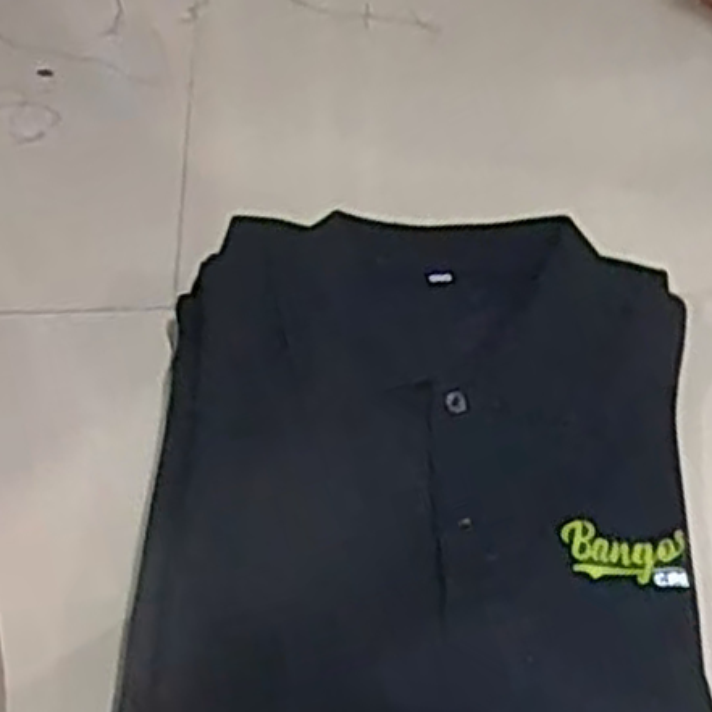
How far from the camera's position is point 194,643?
0.608 meters

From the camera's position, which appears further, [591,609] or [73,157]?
[73,157]

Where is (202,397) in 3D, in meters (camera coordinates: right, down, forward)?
(-0.095, 0.026, 0.712)

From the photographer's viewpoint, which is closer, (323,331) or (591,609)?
(591,609)

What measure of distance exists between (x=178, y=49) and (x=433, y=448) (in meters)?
0.499

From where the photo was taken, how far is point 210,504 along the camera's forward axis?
0.660m

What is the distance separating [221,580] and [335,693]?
3.68 inches

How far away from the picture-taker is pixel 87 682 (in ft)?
1.991

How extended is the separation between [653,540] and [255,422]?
0.232 meters

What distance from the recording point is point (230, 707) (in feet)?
1.906

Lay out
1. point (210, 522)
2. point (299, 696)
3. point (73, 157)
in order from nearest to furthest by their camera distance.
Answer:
1. point (299, 696)
2. point (210, 522)
3. point (73, 157)

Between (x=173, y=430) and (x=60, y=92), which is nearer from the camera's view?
(x=173, y=430)

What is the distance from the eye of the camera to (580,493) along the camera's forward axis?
24.63 inches

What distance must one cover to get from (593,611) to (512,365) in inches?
5.67

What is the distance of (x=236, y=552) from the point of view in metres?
0.636

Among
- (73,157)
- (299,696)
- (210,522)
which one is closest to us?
(299,696)

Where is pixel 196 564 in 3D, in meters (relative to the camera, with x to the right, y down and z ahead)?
(-0.089, 0.116, 0.641)

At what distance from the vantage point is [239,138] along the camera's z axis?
3.336 ft

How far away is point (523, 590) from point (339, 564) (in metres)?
0.096

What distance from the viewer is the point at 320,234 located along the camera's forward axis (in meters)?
0.724

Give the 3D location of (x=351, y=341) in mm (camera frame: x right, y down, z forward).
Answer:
(-3, -8, 683)

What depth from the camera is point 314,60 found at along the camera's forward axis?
101.3 centimetres
